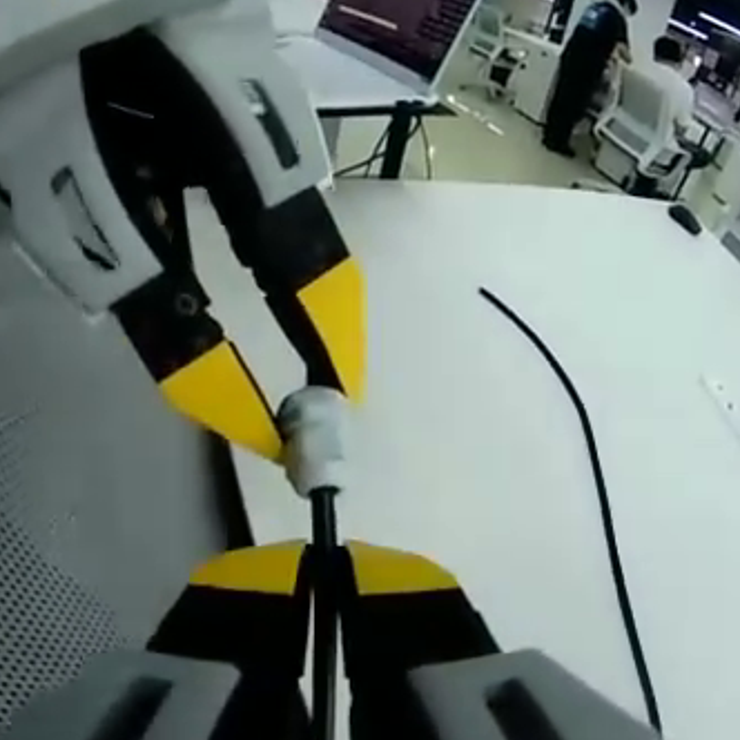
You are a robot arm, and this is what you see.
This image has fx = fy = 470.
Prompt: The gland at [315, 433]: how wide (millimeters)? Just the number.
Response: 16

